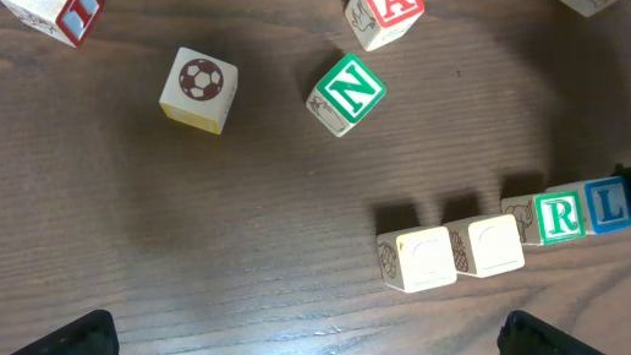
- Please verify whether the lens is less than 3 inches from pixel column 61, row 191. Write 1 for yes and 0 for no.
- 0
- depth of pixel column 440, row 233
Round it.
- Pixel column 440, row 233 sits 21 centimeters from the camera.
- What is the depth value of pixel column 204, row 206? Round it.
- In camera coordinates, pixel column 204, row 206 has a depth of 22 centimeters.
